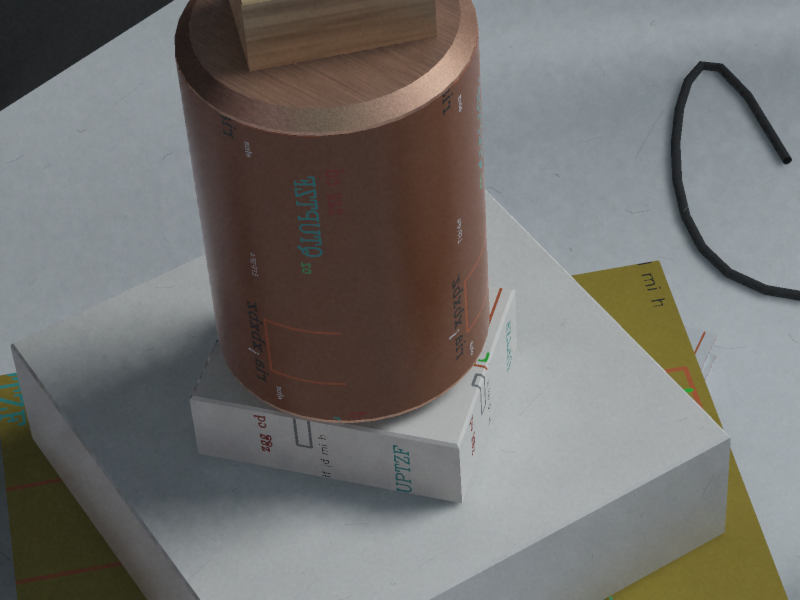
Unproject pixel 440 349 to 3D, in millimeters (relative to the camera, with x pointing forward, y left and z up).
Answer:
(644, -10, -13)

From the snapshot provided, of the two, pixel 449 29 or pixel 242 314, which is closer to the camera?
pixel 449 29

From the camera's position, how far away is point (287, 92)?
1.913ft

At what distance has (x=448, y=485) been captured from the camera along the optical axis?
0.66 metres

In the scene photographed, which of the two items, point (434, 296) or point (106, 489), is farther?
point (106, 489)

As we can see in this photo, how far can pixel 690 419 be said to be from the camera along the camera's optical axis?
0.68m

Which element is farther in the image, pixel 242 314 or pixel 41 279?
pixel 41 279

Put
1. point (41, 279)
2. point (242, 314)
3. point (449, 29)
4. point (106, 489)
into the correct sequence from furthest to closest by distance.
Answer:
point (41, 279) → point (106, 489) → point (242, 314) → point (449, 29)

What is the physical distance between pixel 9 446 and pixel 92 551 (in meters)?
0.05

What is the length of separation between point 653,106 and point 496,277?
0.17 m

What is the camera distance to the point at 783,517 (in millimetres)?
740

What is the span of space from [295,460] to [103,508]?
6.4 cm

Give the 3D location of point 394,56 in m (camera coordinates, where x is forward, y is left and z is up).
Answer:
(0.590, 0.001, 0.058)

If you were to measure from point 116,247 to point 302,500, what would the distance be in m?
0.19

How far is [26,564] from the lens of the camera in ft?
2.35

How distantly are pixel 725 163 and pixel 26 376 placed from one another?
0.27 m

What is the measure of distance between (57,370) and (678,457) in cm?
17.8

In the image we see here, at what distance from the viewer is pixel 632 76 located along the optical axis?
88.4cm

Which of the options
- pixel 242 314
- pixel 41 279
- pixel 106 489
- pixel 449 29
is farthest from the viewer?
pixel 41 279

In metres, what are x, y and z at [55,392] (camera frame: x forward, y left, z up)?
(0.703, 0.097, -0.026)

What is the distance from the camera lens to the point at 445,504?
66.7cm

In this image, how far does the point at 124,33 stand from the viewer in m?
0.92

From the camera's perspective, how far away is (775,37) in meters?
0.89
